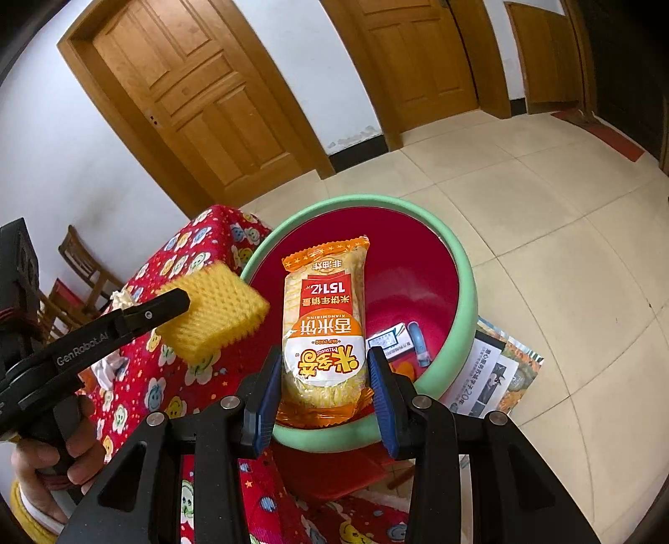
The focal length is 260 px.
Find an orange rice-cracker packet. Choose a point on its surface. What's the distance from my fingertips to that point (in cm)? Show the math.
Where the fingertips would meet: pixel (331, 358), depth ~ 12.9 cm
Orange rice-cracker packet: pixel (326, 376), depth ~ 10.1 cm
Ahead = object depth - fingertip depth = 10.1 - 12.9 = -2.8 cm
Right of the fingertips ~ -0.2 cm
Down from the fingertips ~ 0.0 cm
Total distance = sqrt(ahead**2 + right**2 + down**2) = sqrt((-2.8)**2 + (-0.2)**2 + 0.0**2) = 2.8 cm
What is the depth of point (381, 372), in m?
0.096
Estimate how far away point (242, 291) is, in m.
0.196
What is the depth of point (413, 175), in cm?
114.0
